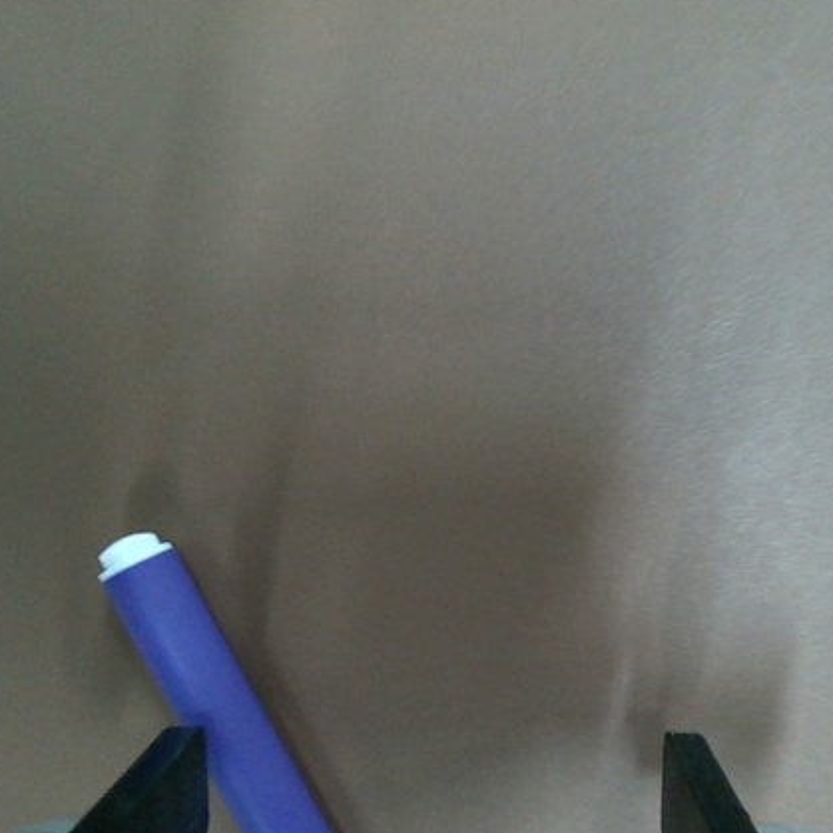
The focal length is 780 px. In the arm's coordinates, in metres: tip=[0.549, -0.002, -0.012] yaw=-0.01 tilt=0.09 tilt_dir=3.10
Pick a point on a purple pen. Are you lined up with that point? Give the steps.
Purple pen: at (176, 636)
Going straight down, the gripper lands at: (438, 749)
Offset right in the picture: about -0.050 m
Offset up in the picture: about 0.027 m
Picture right, in the arm's axes = (cos(yaw), sin(yaw)) = (cos(-0.01), sin(-0.01)) = (1.000, -0.010)
Picture up, in the arm's axes = (-sin(yaw), cos(yaw)) = (0.010, 1.000)
Move = offset right * picture right + offset up * picture up = -0.050 * (1.000, -0.010) + 0.027 * (0.010, 1.000) = (-0.050, 0.028) m
Target = tip + move = (0.549, -0.002) + (-0.050, 0.028) = (0.499, 0.026) m
Distance to move = sqrt((-0.050)^2 + 0.028^2) = 0.057 m
Lined up (within 0.02 m)? 0.057 >= 0.02, so no
